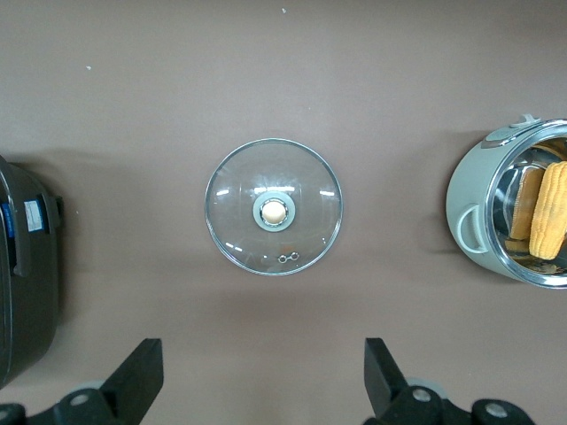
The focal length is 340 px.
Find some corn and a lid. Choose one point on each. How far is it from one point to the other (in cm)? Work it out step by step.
Corn: at (550, 214), depth ~ 49.6 cm
Lid: at (275, 198), depth ~ 55.9 cm
Gap in the image plane ~ 40.5 cm
Depth gap = 55.9 - 49.6 = 6.3 cm
Total distance = sqrt(gap in the image plane**2 + depth gap**2) = sqrt(40.5**2 + 6.3**2) = 41.0 cm
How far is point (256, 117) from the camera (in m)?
0.58
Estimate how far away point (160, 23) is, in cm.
56.5
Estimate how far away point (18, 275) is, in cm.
47.1
